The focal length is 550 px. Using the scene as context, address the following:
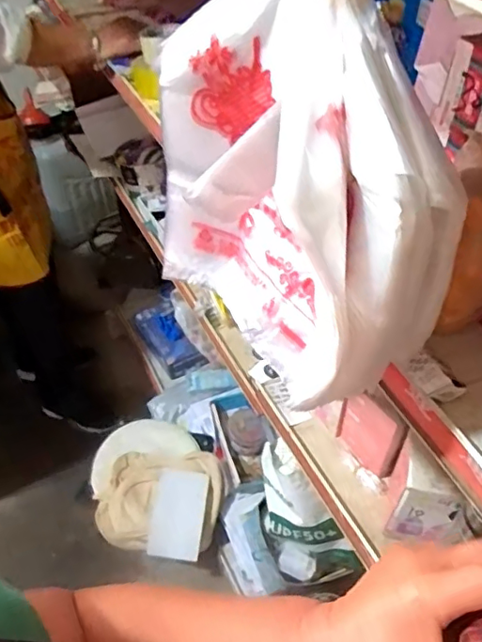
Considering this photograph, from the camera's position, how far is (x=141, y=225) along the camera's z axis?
1.308 metres

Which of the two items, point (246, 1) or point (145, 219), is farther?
point (145, 219)

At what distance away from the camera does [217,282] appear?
0.512 metres

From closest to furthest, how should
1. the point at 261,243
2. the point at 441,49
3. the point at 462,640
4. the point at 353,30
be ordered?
the point at 462,640
the point at 353,30
the point at 261,243
the point at 441,49

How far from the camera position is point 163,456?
1.302m

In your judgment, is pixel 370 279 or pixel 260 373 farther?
pixel 260 373

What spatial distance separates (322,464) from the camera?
30.79 inches

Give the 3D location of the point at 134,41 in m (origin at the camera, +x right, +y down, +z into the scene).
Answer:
(-0.183, -0.478, 1.056)

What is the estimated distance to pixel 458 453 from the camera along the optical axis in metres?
0.439

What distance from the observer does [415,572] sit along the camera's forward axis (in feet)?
0.774

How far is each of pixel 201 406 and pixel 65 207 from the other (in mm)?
1089

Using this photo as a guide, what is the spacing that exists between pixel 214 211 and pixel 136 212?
97.3 cm

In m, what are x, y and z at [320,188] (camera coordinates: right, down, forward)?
(0.046, -0.072, 0.322)

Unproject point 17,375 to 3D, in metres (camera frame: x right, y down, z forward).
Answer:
(-0.719, 0.188, 1.786)

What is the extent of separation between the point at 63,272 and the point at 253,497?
4.324ft

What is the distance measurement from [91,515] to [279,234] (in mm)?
1022

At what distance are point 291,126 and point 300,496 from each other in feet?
2.511

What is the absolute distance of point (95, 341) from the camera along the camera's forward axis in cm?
193.7

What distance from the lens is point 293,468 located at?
3.146 feet

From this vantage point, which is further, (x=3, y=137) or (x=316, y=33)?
(x=3, y=137)

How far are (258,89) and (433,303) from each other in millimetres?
190

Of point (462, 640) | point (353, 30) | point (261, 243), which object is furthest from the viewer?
point (261, 243)

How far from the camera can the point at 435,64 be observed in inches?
22.75
